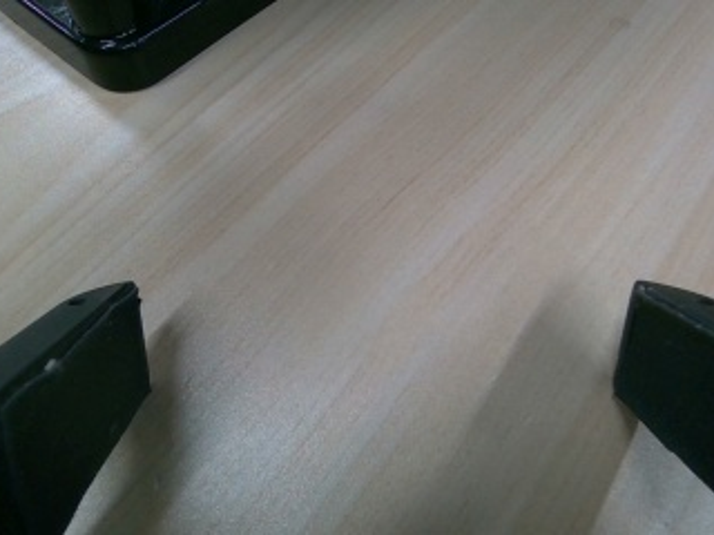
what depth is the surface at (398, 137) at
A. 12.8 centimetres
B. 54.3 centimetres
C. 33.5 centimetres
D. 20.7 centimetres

A. 12.8 centimetres

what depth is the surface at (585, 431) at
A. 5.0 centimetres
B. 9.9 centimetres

B. 9.9 centimetres

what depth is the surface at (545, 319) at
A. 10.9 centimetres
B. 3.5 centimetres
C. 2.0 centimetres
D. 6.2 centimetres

A. 10.9 centimetres

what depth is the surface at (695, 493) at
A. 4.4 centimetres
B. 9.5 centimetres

B. 9.5 centimetres

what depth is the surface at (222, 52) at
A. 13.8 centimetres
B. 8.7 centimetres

A. 13.8 centimetres

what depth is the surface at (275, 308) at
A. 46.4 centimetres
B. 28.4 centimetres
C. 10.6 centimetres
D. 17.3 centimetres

C. 10.6 centimetres

